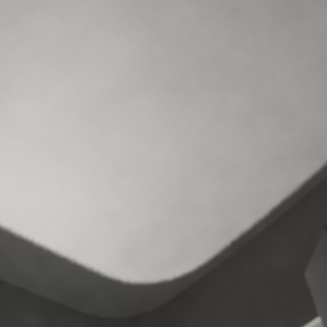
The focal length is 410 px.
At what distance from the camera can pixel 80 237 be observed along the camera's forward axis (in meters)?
0.227

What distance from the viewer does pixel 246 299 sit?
235mm

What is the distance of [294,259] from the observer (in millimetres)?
226

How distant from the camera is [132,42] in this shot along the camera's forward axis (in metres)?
0.168
